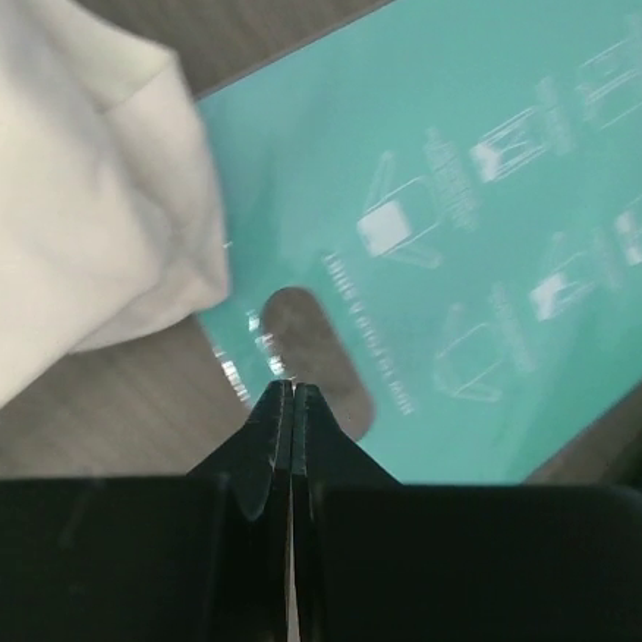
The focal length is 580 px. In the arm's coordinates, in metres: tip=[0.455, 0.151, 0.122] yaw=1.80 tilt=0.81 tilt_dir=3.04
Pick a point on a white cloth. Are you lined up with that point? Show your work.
White cloth: at (28, 211)
Spot straight below the gripper: (219, 339)
Error right in the picture ≈ -0.068 m
Error up in the picture ≈ 0.049 m
Picture right, in the arm's axes = (cos(yaw), sin(yaw)) = (cos(1.80), sin(1.80)) = (-0.227, 0.974)
Picture up, in the arm's axes = (-sin(yaw), cos(yaw)) = (-0.974, -0.227)
Move = error right × picture right + error up × picture up = -0.068 × (-0.227, 0.974) + 0.049 × (-0.974, -0.227) = (-0.032, -0.077) m
Target = tip + move = (0.455, 0.151) + (-0.032, -0.077) = (0.423, 0.074) m
Length of the move = √((-0.032)² + (-0.077)²) = 0.083 m
Lined up (within 0.02 m)? 0.083 ≥ 0.02, so no
